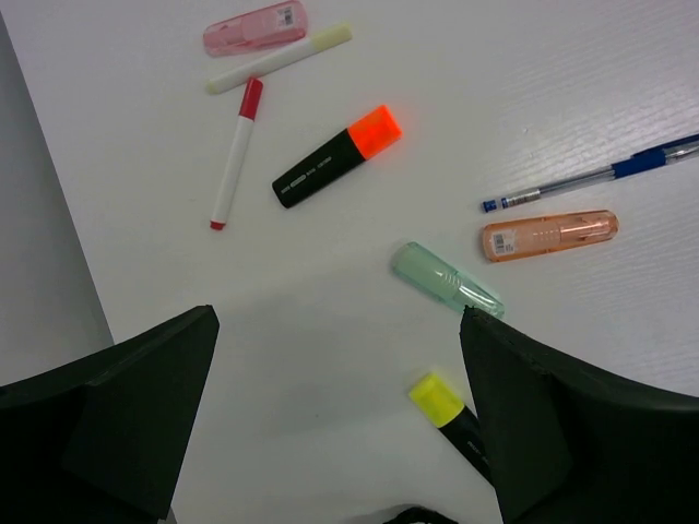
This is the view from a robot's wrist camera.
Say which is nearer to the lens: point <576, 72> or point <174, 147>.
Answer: Comparing how far point <576, 72> and point <174, 147> are from the camera, the nearer is point <576, 72>.
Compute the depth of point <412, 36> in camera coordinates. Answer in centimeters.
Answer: Seen from the camera, point <412, 36> lies at a depth of 30.3 centimetres.
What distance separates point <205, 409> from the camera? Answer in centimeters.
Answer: The estimated depth of point <205, 409> from the camera is 37.3 centimetres.
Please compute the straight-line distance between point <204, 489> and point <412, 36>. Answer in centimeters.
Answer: The 3D distance between point <204, 489> and point <412, 36> comes to 41.3 centimetres.
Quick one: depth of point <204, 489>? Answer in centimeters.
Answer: The scene depth at point <204, 489> is 38.1 centimetres.
